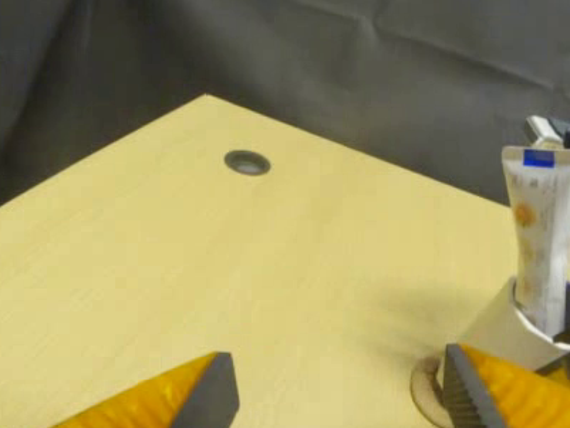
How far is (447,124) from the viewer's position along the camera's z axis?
30.75 inches

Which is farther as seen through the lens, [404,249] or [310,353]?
[404,249]

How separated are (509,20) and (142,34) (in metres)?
0.756

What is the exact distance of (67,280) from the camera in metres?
0.378

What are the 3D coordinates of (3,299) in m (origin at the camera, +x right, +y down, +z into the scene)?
(-0.245, 0.092, 0.336)

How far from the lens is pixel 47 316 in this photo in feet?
1.116

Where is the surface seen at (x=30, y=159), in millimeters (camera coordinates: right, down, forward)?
(-625, -124, 981)

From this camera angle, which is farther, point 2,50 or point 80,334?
point 2,50

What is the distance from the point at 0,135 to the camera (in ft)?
2.753

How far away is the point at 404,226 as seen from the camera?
57.4 cm

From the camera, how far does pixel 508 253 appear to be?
56.7 centimetres

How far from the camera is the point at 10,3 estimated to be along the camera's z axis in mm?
679

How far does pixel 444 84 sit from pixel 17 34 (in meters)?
0.852

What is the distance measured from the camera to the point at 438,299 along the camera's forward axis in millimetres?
466

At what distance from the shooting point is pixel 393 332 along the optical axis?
0.414 meters

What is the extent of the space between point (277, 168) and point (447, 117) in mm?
360

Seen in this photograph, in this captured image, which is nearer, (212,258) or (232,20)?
(212,258)

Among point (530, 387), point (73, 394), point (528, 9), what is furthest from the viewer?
point (528, 9)

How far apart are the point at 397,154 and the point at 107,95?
0.697 meters

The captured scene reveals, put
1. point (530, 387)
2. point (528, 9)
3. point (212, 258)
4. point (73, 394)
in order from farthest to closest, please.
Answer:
point (528, 9) → point (212, 258) → point (73, 394) → point (530, 387)

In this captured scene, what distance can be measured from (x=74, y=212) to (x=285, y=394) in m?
0.297

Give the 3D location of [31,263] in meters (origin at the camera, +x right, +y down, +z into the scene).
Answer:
(-0.238, 0.060, 0.380)

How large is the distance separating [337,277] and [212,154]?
10.86 inches
